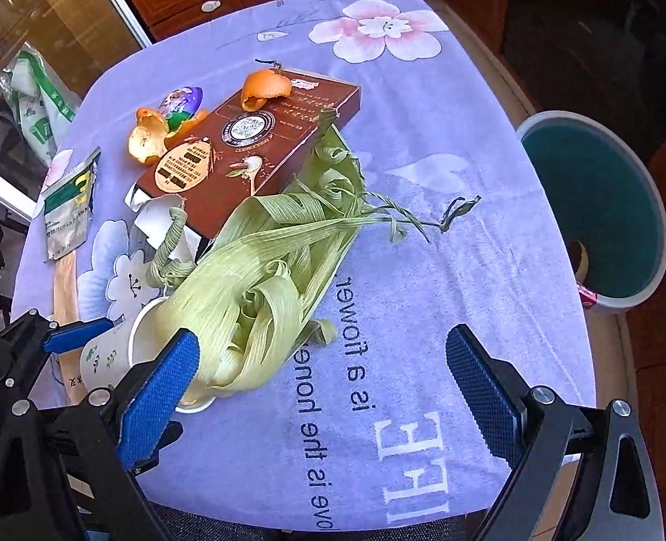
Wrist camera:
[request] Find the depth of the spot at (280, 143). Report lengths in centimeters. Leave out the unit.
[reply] 20.7
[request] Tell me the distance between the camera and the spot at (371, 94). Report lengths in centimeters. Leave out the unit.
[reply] 25.1
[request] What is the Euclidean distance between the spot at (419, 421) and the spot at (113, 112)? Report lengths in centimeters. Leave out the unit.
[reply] 49.6
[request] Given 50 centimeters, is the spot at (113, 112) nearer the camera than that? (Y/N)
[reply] Y
